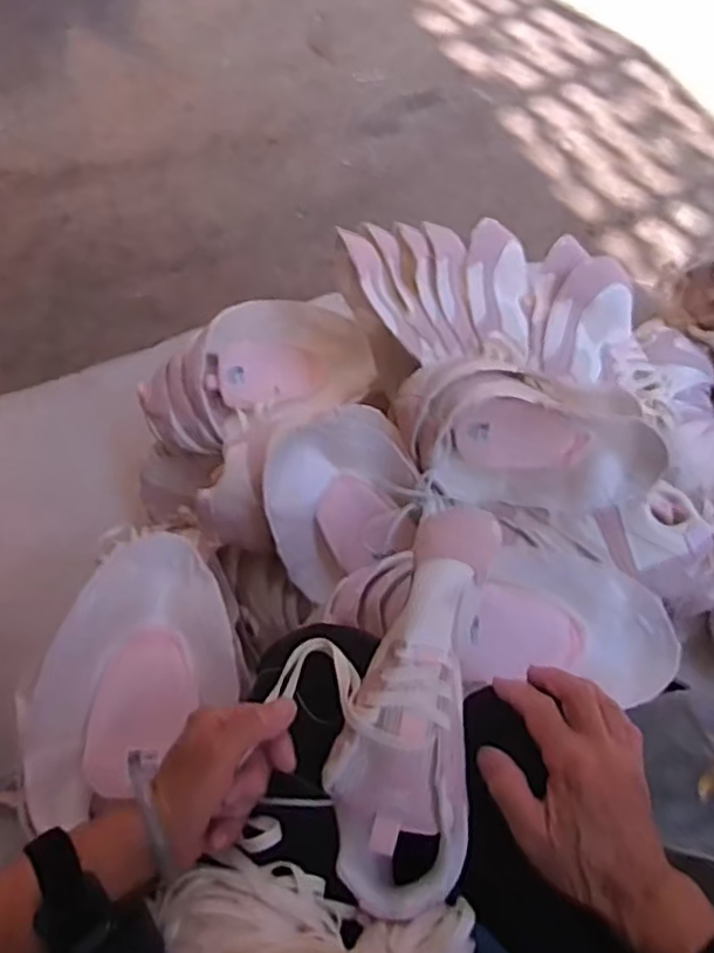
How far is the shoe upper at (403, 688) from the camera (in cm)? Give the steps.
Edges: (432, 515), (384, 920)
Physical span ≈ 25.4 cm
Apparent span = √((432 − 384)² + (920 − 515)²) = 408 px
Focal length ≈ 740 px
Distance from the camera = focal length × physical span ÷ apparent span = 740 × 25.4 ÷ 408 = 46.1 cm
